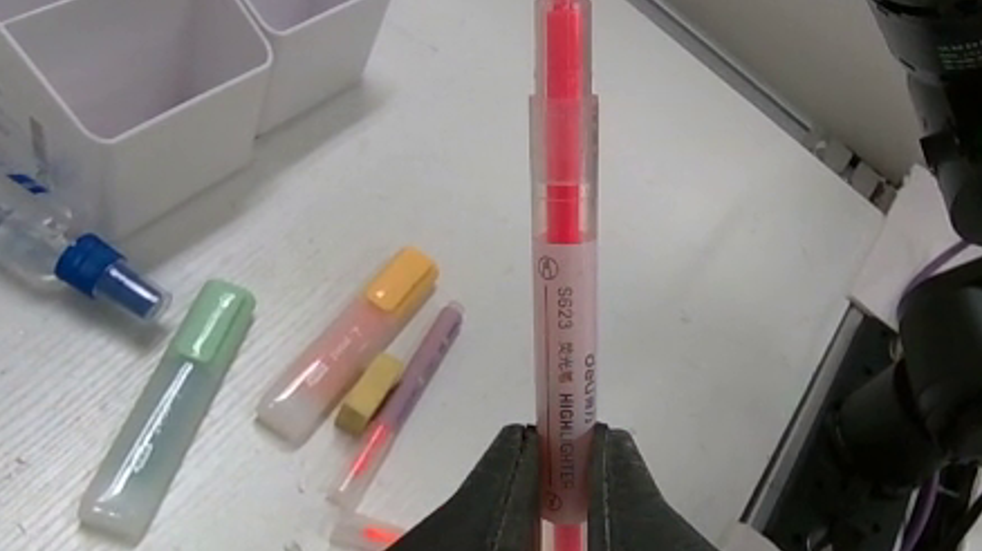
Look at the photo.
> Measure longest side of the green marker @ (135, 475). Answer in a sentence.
The physical length of the green marker @ (135, 475) comes to roughly 0.113 m.
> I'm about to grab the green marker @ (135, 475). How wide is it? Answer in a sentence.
The estimated width of the green marker @ (135, 475) is 0.024 m.
